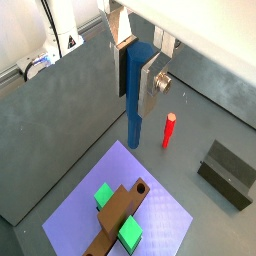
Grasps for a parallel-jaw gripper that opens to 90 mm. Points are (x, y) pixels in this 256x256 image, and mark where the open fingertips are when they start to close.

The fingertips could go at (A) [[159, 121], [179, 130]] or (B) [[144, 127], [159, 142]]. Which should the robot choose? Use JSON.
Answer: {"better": "A", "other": "misses"}

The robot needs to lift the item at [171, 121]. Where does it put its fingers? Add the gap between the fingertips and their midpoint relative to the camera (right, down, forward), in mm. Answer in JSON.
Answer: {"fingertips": [[161, 123], [177, 129]], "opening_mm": 44, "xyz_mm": [123, -5, 433]}

